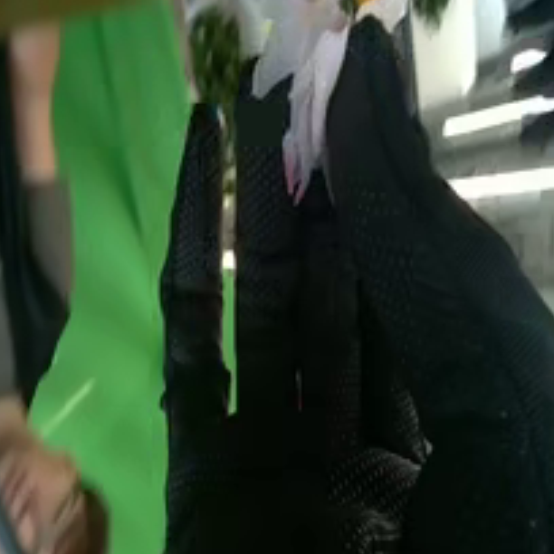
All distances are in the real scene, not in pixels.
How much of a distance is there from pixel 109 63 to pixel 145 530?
1090mm

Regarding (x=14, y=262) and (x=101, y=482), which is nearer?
(x=14, y=262)

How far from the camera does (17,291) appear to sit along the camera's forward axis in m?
0.601

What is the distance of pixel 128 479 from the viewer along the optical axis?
1.292m

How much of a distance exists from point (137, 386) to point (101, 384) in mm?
142

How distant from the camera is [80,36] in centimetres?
104.9

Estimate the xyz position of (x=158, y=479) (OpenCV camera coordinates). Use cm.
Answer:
(-53.3, 51.5, 139.7)

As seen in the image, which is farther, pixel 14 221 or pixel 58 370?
pixel 58 370

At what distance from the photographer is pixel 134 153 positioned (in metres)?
1.202

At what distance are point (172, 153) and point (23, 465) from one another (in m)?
0.907

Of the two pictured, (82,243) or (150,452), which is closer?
(82,243)

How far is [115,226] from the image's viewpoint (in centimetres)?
115.9

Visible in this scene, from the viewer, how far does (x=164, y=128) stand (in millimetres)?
1308

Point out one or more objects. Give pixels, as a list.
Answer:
- white flower (302, 31)

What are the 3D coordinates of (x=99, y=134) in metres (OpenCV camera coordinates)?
(-0.633, -0.286, 1.102)

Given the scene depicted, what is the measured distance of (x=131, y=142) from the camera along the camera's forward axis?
1.194 meters

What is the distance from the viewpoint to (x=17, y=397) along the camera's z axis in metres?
0.632

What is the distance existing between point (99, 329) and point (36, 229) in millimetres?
601
